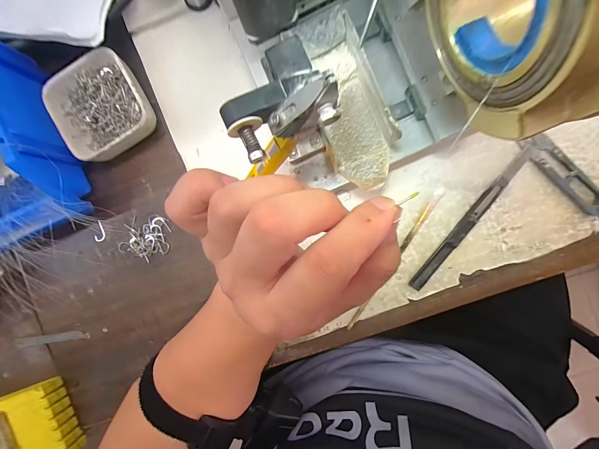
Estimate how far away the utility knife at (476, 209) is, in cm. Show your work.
Edge pixels: (529, 146), (413, 288)
True size across the view ≈ 16.6 cm
Apparent size = sqrt((529 - 413)^2 + (288 - 146)^2) = 183 px
Focal length ≈ 290 px
Distance from the camera = focal length * true size / apparent size = 290 * 16.6 / 183 = 26.3 cm
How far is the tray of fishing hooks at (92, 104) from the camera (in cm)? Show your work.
Edge pixels: (71, 63), (125, 151)
True size across the view ≈ 9.8 cm
Apparent size = sqrt((125 - 71)^2 + (151 - 63)^2) = 103 px
Distance from the camera = focal length * true size / apparent size = 290 * 9.8 / 103 = 27.6 cm
